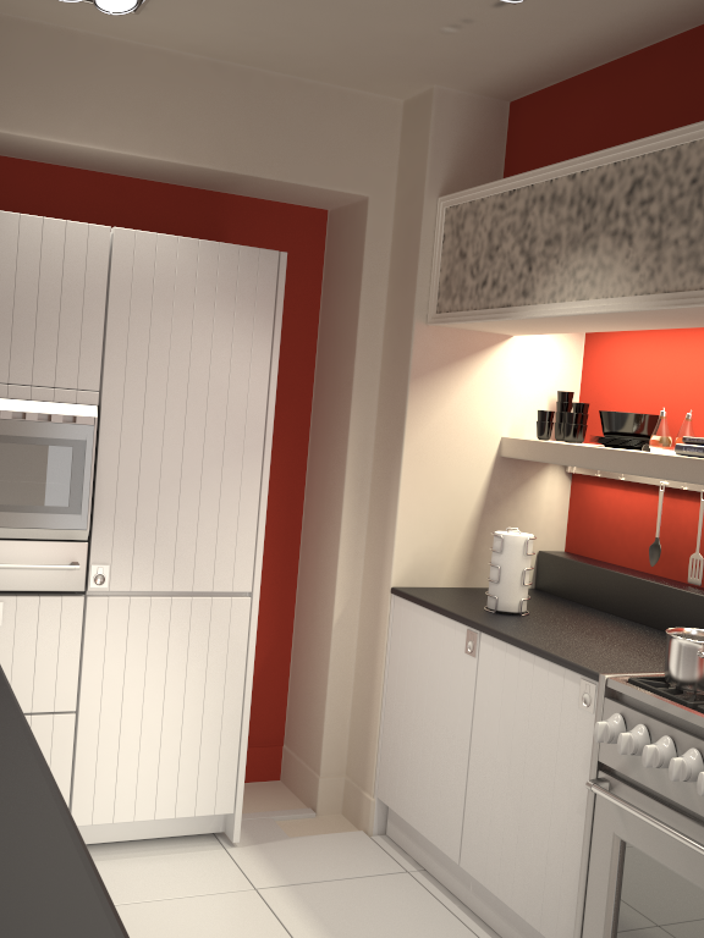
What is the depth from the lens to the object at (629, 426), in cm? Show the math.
Edges: (601, 421), (657, 427)
True size across the view ≈ 21.5 cm
Size in pixels = √((657 - 601)² + (427 - 421)²) = 56 px
Focal length ≈ 1080 px
Distance from the camera = focal length × true size / size in pixels = 1080 × 21.5 / 56 = 414.6 cm
